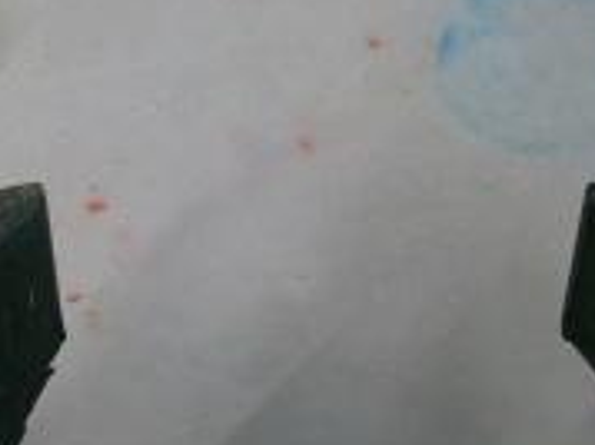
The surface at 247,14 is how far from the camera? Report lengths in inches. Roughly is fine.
Roughly 7 inches.

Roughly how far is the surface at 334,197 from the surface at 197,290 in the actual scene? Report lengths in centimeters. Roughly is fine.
Roughly 3 centimeters.

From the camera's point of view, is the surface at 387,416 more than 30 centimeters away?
Nope.

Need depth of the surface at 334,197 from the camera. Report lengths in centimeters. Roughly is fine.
Roughly 14 centimeters.

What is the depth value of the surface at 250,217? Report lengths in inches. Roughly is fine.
Roughly 6 inches.

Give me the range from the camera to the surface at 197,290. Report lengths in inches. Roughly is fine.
Roughly 5 inches.

